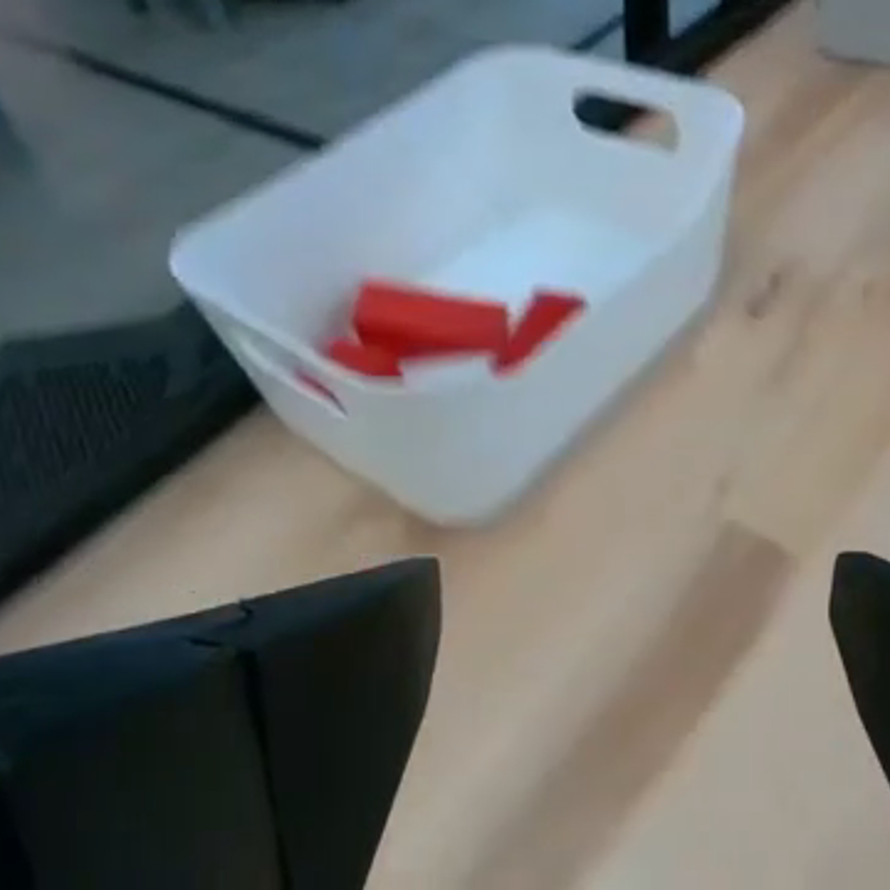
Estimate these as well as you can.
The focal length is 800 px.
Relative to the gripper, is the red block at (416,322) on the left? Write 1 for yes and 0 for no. 1
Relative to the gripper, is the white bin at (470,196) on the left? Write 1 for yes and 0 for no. 1
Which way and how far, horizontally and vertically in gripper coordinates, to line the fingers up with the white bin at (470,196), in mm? 55 to the left, then 40 up
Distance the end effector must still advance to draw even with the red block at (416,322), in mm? 239
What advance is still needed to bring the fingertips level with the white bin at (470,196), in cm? 31.6
